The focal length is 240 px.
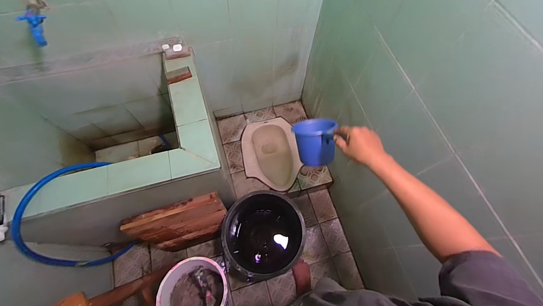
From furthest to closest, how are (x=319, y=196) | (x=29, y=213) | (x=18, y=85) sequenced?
(x=319, y=196) → (x=18, y=85) → (x=29, y=213)

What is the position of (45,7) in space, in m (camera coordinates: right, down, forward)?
(-0.705, -0.454, 0.751)

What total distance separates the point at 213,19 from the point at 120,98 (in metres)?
0.65

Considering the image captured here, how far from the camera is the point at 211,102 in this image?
1435mm

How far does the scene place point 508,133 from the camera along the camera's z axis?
1.590 ft

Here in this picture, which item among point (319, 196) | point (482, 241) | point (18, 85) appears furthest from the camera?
point (319, 196)

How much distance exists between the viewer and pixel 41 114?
3.716 feet

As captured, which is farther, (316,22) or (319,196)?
(319,196)

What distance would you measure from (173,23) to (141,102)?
1.798ft

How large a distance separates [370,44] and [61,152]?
5.030ft

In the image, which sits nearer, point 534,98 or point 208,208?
point 534,98

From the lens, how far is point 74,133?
1349mm

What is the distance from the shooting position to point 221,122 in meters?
1.65

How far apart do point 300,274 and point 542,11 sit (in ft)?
4.82

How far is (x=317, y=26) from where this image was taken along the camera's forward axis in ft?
3.76

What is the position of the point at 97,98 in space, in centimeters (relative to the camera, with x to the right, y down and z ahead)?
(-85.4, -26.9, 118.2)

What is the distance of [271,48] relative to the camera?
1.19 metres

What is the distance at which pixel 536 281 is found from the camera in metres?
0.50

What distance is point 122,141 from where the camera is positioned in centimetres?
155.3

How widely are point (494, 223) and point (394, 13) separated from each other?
598 mm

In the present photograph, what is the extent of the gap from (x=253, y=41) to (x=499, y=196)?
3.389 feet

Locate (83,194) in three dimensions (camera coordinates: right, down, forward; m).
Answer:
(-0.717, 0.159, 0.916)
